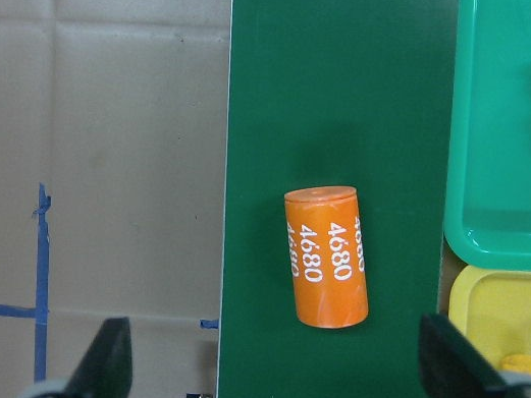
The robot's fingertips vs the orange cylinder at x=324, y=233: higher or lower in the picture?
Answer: lower
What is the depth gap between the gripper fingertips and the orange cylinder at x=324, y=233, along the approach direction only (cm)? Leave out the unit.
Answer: 12.9
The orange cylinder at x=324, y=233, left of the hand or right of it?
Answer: right
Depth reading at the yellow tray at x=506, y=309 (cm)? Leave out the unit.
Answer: 38.6
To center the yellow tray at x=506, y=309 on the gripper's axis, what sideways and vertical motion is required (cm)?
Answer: 20.8 right, 8.9 down
